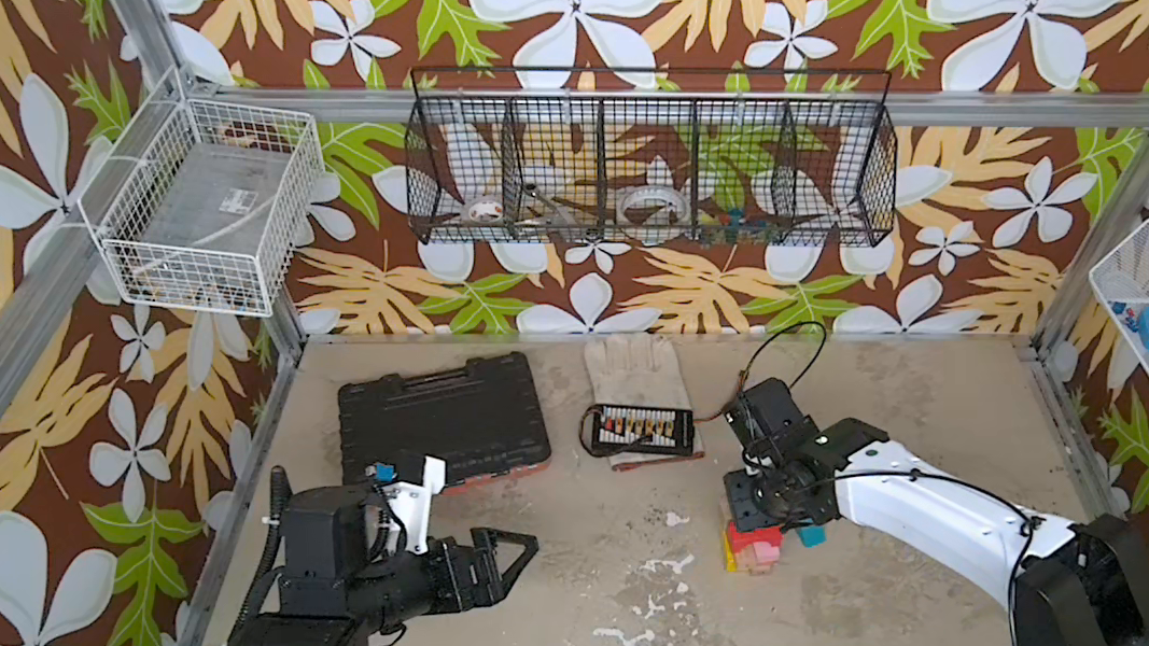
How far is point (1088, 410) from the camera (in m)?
1.180
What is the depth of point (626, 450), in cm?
106.6
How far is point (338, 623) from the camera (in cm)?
55.9
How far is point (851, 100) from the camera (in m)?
0.931
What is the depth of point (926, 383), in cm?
116.8
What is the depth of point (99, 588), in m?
0.816
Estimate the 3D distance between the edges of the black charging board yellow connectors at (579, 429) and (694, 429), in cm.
15.7
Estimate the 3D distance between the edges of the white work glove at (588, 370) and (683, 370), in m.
0.141
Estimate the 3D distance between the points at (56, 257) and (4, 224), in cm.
4.6
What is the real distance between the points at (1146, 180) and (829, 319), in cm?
44.3
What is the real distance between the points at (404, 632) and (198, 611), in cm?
47.4
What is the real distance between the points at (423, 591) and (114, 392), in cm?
44.0
